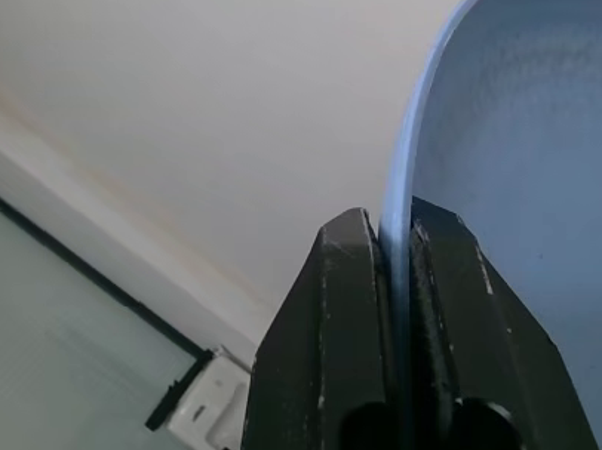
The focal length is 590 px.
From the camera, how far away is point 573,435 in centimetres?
6.1

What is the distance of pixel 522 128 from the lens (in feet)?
0.451

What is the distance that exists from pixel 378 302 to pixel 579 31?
0.379 feet

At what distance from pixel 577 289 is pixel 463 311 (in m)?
0.088

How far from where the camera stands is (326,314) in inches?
2.65

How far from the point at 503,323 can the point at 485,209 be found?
0.216 feet

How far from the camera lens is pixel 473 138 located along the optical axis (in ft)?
0.421

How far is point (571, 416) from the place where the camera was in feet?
0.203

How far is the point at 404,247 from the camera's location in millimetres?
79

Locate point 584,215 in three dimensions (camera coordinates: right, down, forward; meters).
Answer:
(0.072, -0.002, 0.145)

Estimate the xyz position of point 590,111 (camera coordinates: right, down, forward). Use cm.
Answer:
(7.7, -3.0, 15.0)

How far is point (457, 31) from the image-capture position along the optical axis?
4.45 inches

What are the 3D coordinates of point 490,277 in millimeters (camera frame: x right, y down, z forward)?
(23, 6, 72)

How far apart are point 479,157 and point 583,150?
39 millimetres

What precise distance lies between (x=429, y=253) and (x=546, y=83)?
9.0 cm

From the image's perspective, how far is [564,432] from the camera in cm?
6.1

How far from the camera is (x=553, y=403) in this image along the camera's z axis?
0.063 meters
